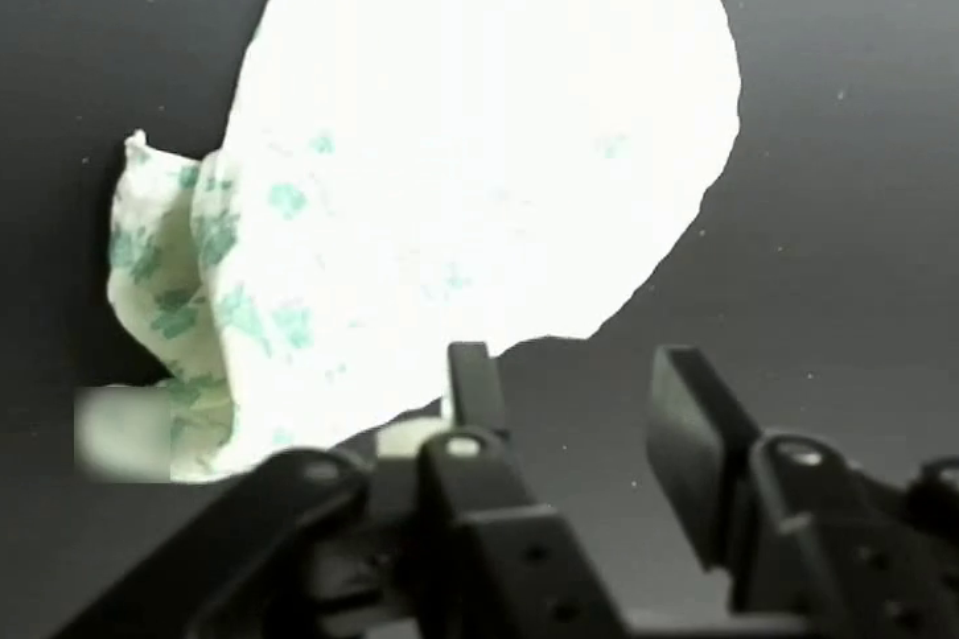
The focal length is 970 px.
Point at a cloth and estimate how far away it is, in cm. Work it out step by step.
Location: (443, 194)
Edge pixels: (127, 151), (728, 151)
Apparent size = 728 − 127 = 601 px
Real size ≈ 21.2 cm
Depth = focal length × real size / apparent size = 970 × 21.2 / 601 = 34.2 cm
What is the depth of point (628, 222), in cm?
35.4
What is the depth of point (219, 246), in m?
0.282
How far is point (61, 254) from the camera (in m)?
0.312
